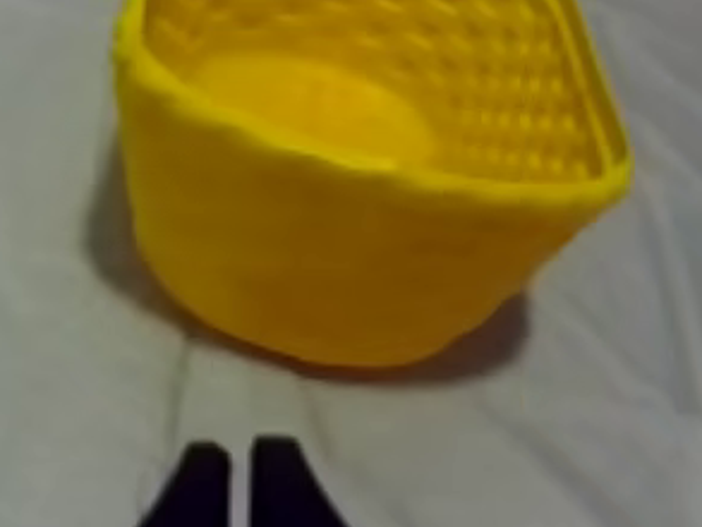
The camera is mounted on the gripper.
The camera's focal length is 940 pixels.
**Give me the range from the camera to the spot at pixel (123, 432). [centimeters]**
30.1 centimeters from the camera.

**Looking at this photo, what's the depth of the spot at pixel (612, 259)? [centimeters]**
44.3 centimeters or so.

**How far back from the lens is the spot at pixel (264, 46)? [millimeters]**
460 millimeters or so.

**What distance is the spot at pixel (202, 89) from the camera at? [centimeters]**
That's 43.3 centimeters.

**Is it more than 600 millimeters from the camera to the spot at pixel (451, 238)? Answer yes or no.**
No.

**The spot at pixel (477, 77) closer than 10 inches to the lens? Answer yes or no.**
No.

